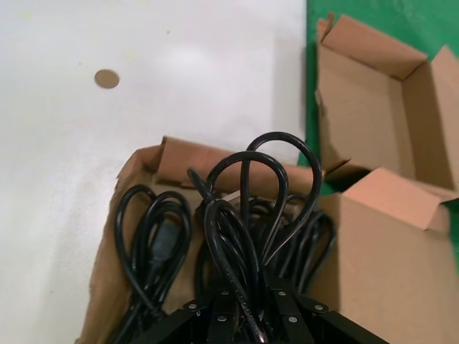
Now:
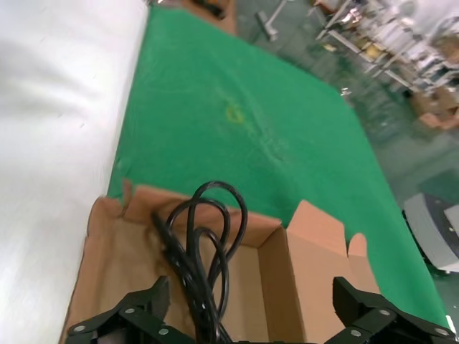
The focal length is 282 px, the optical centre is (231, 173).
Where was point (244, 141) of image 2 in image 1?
[390, 10]
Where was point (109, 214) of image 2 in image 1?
[318, 36]
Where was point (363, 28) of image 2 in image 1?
out of view
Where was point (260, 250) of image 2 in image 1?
[404, 82]
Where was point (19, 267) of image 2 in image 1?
[274, 59]
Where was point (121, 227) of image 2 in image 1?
[320, 49]
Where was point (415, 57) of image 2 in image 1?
out of view
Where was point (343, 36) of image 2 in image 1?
out of view
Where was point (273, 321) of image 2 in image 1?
[413, 121]
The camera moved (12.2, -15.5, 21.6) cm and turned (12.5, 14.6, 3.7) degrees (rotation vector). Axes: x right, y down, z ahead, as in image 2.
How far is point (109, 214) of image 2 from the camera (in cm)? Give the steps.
In image 1: (318, 36)
Lens distortion: small
Without the rotation = (318, 36) rotated by (-12.5, -14.6, -3.7) degrees = (234, 107)
Disparity in x = 234 - 109 = 125 px
Pixels from centre = 234 - 231 = 3 px
Depth = (focal length * move right - pixels from centre * move ahead) / disparity = (282 * 12.2 - 3 * 21.6) / 125 = (3440.4 - 64.8) / 125 = 3375.6 / 125 = 27.0 cm
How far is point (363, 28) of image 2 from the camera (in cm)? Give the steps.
In image 1: out of view, so can't triangulate
Estimated depth ~ 390.3 cm
